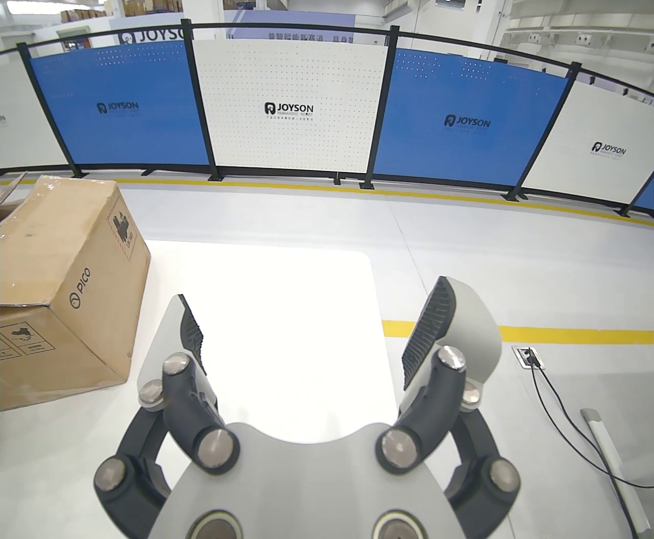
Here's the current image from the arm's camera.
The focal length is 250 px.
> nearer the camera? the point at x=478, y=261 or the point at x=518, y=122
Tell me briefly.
Going with the point at x=478, y=261.
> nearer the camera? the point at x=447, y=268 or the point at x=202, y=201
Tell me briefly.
Going with the point at x=447, y=268.
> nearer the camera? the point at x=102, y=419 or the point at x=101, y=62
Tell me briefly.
Going with the point at x=102, y=419.
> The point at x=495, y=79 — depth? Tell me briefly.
About 1.78 m.
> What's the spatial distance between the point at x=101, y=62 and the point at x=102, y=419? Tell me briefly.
It comes to 2.82 m.
